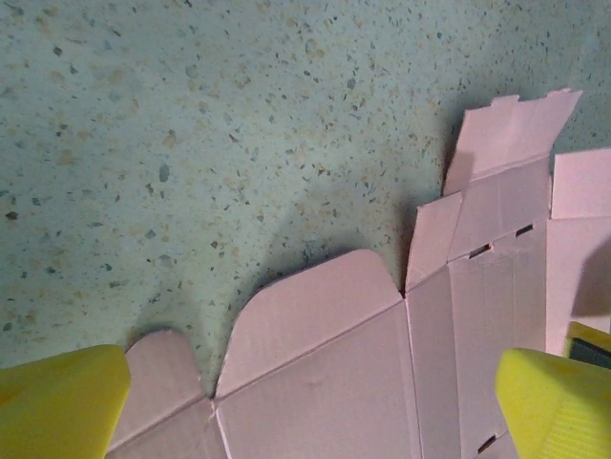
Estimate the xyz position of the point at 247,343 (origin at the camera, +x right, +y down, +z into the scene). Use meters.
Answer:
(-0.022, 0.044, 0.144)

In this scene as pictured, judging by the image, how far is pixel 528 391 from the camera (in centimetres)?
8.0

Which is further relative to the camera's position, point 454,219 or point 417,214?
point 454,219

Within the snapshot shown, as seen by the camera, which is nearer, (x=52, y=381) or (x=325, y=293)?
(x=52, y=381)

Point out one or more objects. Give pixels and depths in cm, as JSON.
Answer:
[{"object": "paper box", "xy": [325, 363], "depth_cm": 16.8}, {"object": "speckled table", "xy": [191, 143], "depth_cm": 12.2}]

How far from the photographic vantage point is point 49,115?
100mm

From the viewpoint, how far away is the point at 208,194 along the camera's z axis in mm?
127

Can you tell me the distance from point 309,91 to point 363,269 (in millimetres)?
82

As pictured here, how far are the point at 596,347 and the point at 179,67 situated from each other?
0.850 feet

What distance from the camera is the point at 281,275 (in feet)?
0.49

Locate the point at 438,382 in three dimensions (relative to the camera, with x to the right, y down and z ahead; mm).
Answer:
(80, 92, 221)

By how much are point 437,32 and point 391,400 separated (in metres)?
0.19

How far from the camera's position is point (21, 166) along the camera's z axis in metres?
0.10

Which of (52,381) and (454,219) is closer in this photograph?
(52,381)

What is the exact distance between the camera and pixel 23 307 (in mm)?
102

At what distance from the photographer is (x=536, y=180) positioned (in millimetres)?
252

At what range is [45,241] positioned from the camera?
10.3 cm

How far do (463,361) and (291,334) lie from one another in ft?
0.45
